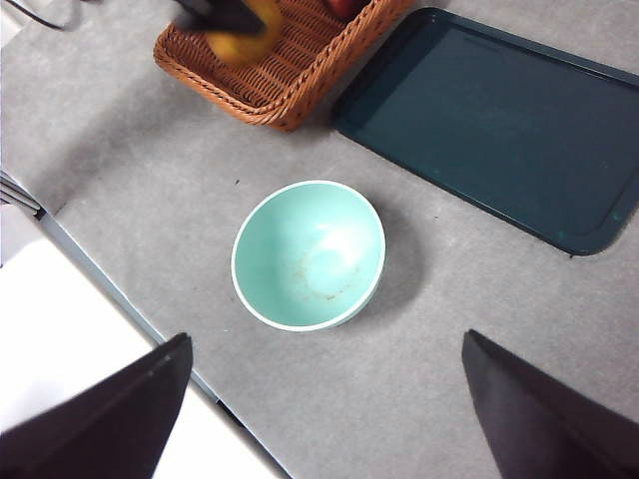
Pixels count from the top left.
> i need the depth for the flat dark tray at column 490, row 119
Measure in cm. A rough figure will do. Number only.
40
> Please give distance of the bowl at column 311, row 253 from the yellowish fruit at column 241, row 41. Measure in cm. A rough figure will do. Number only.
22
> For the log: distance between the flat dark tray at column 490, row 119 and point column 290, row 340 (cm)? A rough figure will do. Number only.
26
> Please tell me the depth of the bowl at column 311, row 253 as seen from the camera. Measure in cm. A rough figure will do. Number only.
39
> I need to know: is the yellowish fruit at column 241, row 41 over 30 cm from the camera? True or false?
True
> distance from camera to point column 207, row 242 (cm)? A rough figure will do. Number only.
43
